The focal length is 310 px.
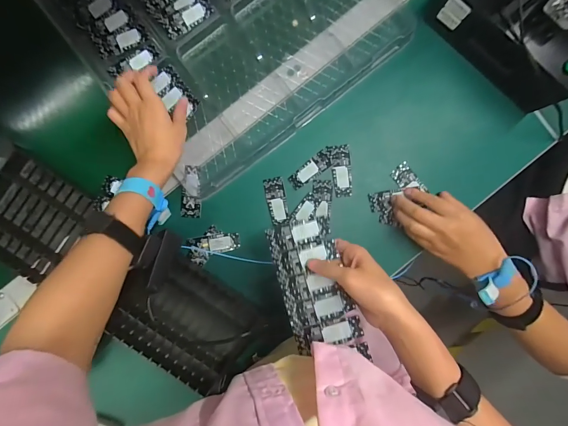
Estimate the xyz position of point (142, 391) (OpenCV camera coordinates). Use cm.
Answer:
(-24.0, 30.3, 53.4)

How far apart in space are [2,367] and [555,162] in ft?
2.72

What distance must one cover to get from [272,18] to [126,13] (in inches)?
8.12

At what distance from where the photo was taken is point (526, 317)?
419 mm

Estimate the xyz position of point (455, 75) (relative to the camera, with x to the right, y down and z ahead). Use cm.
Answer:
(25.3, -20.2, 46.3)

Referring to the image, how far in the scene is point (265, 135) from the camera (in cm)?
45.3

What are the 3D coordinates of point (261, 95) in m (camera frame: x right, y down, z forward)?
(-0.032, -0.169, 0.454)

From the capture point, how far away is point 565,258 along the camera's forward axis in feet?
1.85

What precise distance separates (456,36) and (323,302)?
412mm

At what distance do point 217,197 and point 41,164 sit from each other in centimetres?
24.3

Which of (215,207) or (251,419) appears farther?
(215,207)

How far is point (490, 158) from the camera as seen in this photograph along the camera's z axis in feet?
1.55

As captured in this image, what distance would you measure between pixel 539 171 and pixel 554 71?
0.28m

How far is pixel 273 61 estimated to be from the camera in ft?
1.49

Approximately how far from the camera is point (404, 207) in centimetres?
42.8

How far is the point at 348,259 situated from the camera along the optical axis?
348 millimetres

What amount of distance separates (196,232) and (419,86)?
39.3cm

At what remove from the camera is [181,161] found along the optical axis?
0.45m

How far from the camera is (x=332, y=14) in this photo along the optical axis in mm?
455

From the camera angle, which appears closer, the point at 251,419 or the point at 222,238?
the point at 251,419
